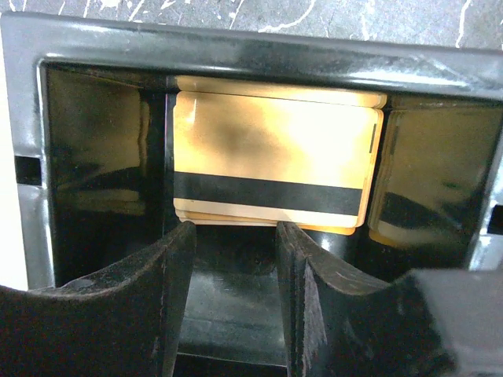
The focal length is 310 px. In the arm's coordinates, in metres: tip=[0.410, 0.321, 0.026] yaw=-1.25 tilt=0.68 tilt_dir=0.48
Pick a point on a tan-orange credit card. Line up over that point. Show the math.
Tan-orange credit card: pixel (271, 150)
Spot straight below the gripper: (235, 226)
Gap right in the image ≈ 0.017 m
Gap up in the image ≈ 0.038 m
Image right, in the arm's axes = (cos(yaw), sin(yaw)) = (cos(-1.25), sin(-1.25)) = (0.315, -0.949)
Image up, in the arm's axes = (-sin(yaw), cos(yaw)) = (0.949, 0.315)
Move = gap right * image right + gap up * image up = 0.017 * (0.315, -0.949) + 0.038 * (0.949, 0.315) = (0.041, -0.004) m
Target = tip + move = (0.410, 0.321) + (0.041, -0.004) = (0.451, 0.317) m
Distance to move = sqrt(0.041^2 + (-0.004)^2) = 0.041 m
Lined up already (within 0.02 m)? 0.041 >= 0.02, so no
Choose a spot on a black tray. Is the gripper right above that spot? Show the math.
Black tray: pixel (101, 51)
Spot straight below the gripper: (235, 226)
Gap right in the image ≈ -0.023 m
Gap up in the image ≈ 0.064 m
Image right, in the arm's axes = (cos(yaw), sin(yaw)) = (cos(-1.25), sin(-1.25)) = (0.315, -0.949)
Image up, in the arm's axes = (-sin(yaw), cos(yaw)) = (0.949, 0.315)
Move = gap right * image right + gap up * image up = -0.023 * (0.315, -0.949) + 0.064 * (0.949, 0.315) = (0.053, 0.042) m
Target = tip + move = (0.410, 0.321) + (0.053, 0.042) = (0.463, 0.363) m
Distance to move = sqrt(0.053^2 + 0.042^2) = 0.068 m
Lined up (within 0.02 m)? 0.068 >= 0.02, so no
